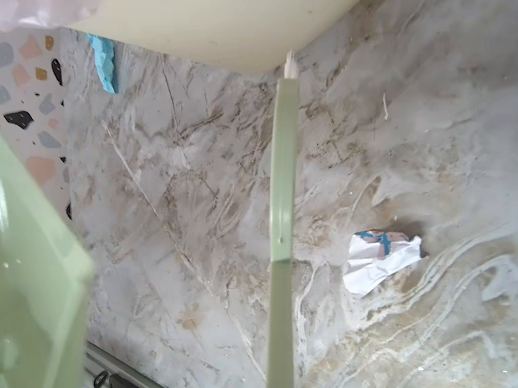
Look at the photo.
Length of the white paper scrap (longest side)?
5.6 cm
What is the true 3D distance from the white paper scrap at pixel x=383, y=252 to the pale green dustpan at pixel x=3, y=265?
24.2 cm
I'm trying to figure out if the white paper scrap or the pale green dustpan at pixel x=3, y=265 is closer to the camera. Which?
the pale green dustpan
